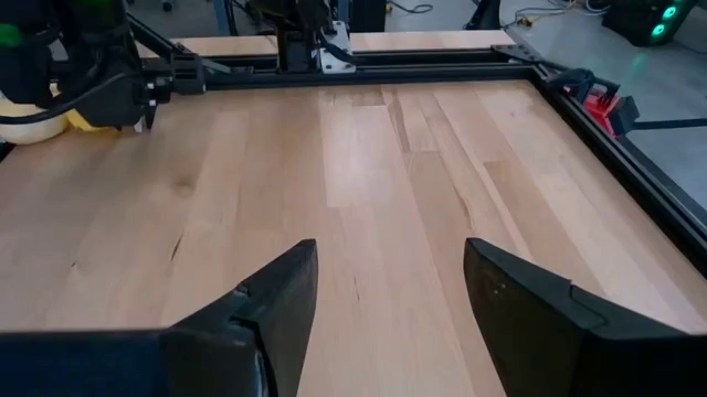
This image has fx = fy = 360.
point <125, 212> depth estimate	367 mm
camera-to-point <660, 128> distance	1981 mm
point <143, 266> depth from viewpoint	323 mm
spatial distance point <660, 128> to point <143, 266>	2564 mm
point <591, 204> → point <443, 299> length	213 mm
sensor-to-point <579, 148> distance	452 mm
